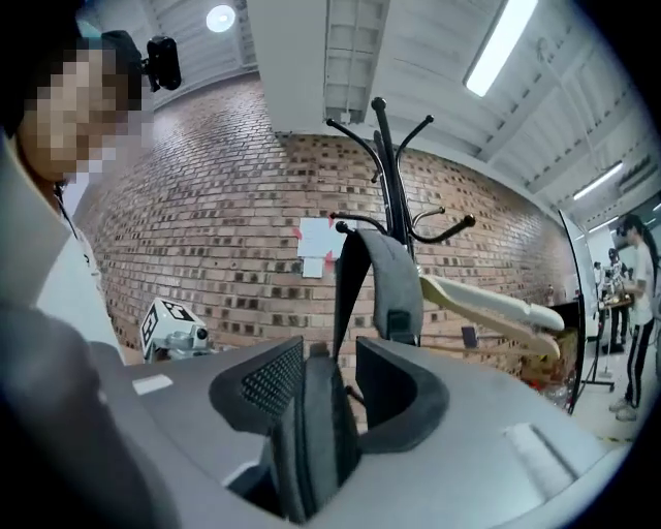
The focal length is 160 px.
Seen from the camera, of point (303, 310) and point (290, 213) the further one is point (290, 213).
The distance from the camera to point (346, 190) is 875 mm.
The 3D distance between point (303, 310) and point (346, 190) comes to 708 mm.
Along the camera's viewing axis, point (351, 168) is 931 mm out.
In this image, point (255, 131) is behind point (218, 205) by roughly 214 mm.
Along the camera's viewing axis, point (436, 235) is 836 mm out.
The straight-line distance between point (255, 131) and point (290, 213) is 968 mm.
